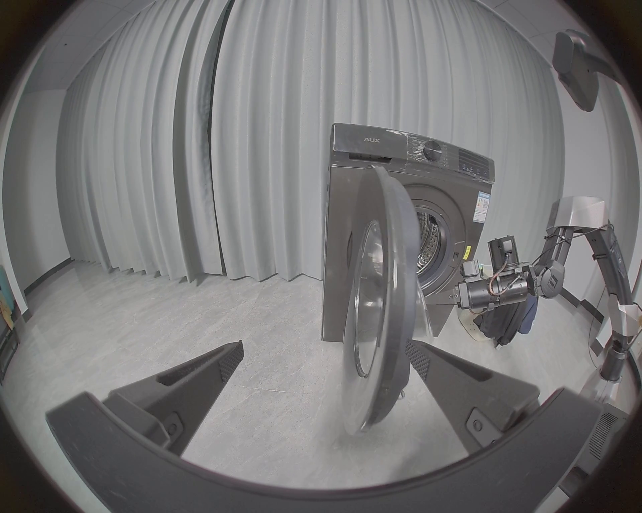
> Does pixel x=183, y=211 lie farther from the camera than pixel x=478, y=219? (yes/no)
yes
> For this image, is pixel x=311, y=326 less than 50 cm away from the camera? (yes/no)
no
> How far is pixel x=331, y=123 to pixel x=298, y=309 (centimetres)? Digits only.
107.1
